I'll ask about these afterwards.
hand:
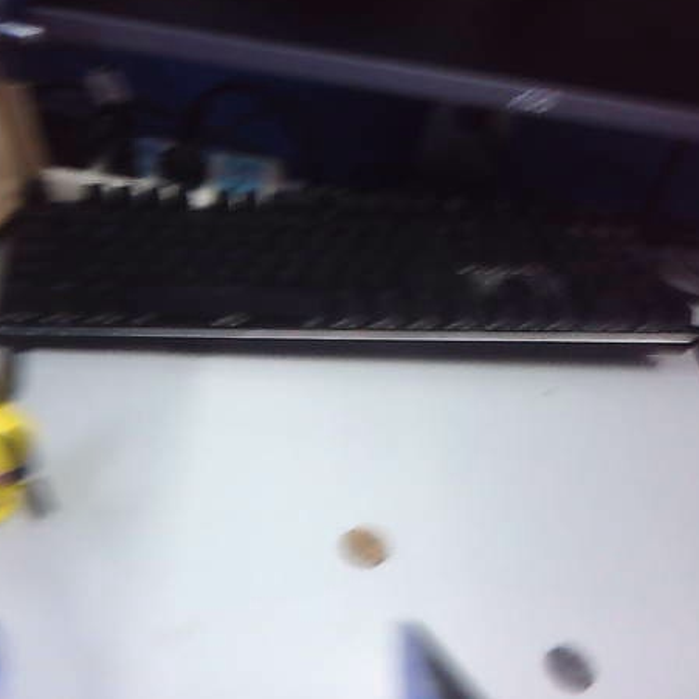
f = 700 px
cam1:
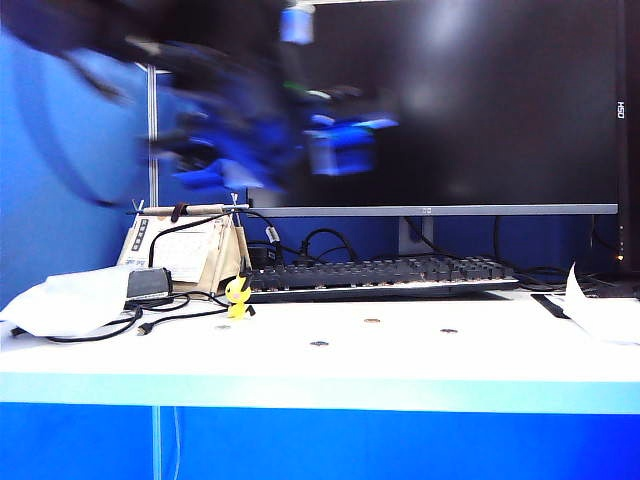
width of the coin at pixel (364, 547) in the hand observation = 23mm
